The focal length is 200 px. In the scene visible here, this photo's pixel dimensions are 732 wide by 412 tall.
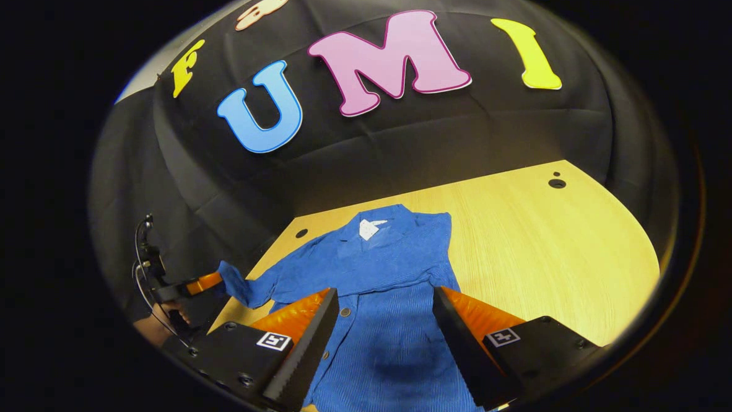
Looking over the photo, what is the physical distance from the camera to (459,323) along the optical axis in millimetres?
82

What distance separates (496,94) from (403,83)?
0.256 meters

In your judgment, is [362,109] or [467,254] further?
[362,109]

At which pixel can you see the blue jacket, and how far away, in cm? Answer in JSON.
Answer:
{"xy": [378, 278], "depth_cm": 36.1}

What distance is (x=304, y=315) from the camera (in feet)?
0.328

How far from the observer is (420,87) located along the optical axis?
40.3 centimetres

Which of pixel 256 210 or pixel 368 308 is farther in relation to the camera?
pixel 256 210

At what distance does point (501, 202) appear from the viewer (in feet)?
1.338

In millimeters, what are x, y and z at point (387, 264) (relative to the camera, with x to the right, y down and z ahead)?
(44, 135, 384)

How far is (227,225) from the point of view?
31.45 inches

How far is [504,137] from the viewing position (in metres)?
0.441

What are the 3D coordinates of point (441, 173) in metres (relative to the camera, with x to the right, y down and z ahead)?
(0.231, -0.113, 0.575)

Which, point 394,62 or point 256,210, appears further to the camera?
point 256,210

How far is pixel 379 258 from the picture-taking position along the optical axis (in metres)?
0.413

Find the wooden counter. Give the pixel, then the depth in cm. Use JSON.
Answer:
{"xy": [532, 241], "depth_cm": 26.8}

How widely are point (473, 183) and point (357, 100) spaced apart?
43.0 centimetres

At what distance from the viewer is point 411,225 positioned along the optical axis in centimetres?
47.5

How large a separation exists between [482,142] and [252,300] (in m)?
0.814

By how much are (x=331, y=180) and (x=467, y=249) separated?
0.494 meters
